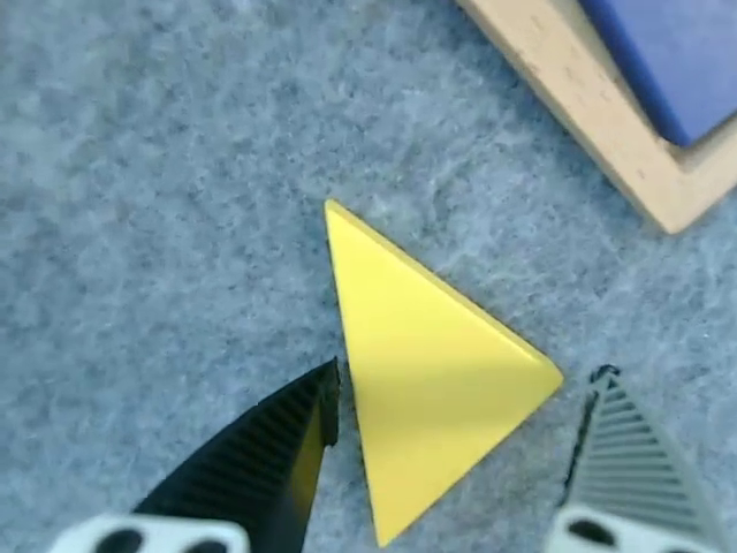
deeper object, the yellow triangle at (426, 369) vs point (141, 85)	yellow triangle at (426, 369)
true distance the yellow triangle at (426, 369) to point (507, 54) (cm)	6.7
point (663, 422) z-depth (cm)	14.1
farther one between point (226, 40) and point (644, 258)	point (644, 258)
